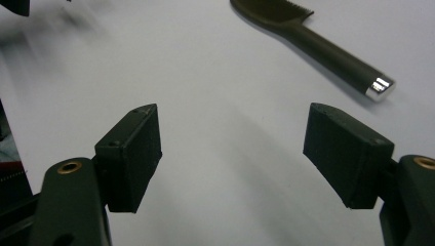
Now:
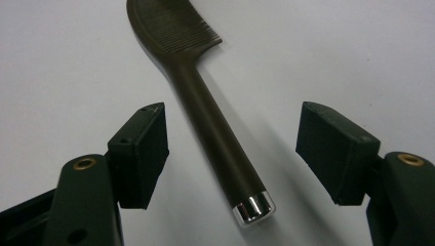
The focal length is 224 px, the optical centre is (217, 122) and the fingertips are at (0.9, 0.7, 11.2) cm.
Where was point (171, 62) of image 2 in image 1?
[286, 28]
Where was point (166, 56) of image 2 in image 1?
[279, 25]
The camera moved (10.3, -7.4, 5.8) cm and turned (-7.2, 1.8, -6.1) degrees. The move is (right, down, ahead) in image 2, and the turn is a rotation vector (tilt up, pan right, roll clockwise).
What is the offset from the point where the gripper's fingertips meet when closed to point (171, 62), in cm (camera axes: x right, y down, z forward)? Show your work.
Match in image 1: (286, 28)
Lens distortion: small
Without the rotation = (286, 28) rotated by (7.2, -1.8, 6.1) degrees = (294, 2)
Shift in x = 294 − 171 = 123 px
Pixels from centre = 294 − 217 = 77 px
Depth = (focal length × move right − pixels from centre × move ahead) ÷ shift = (224 × 10.3 − 77 × 5.8) ÷ 123 = (2307.2 − 446.6) ÷ 123 = 1860.6 ÷ 123 = 15.1 cm
Right of the camera = (x − centre x) × depth ÷ focal length = (171 − 217) × 15.1 ÷ 224 = -3.1 cm
Down from the camera = (y − centre y) × depth ÷ focal length = (62 − 122) × 15.1 ÷ 224 = -4.0 cm
Offset = (right, down, depth) − fingertips = (-3.1, -4.0, 15.1) − (0.9, 0.7, 11.2) = (-4.0, -4.7, 3.9) cm
Between the fingers? no
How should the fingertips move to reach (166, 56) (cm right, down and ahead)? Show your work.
Match in image 1: (279, 25)
Lens distortion: small
Without the rotation = (279, 25) rotated by (7.2, -1.8, 6.1) degrees = (287, -2)
Shift in x = 287 − 166 = 121 px
Pixels from centre = 287 − 217 = 70 px
Depth = (focal length × move right − pixels from centre × move ahead) ÷ shift = (224 × 10.3 − 70 × 5.8) ÷ 121 = (2307.2 − 406) ÷ 121 = 1901.2 ÷ 121 = 15.7 cm
Right of the camera = (x − centre x) × depth ÷ focal length = (166 − 217) × 15.7 ÷ 224 = -3.6 cm
Down from the camera = (y − centre y) × depth ÷ focal length = (56 − 122) × 15.7 ÷ 224 = -4.6 cm
Offset = (right, down, depth) − fingertips = (-3.6, -4.6, 15.7) − (0.9, 0.7, 11.2) = (-4.5, -5.3, 4.5) cm
Between the fingers? no
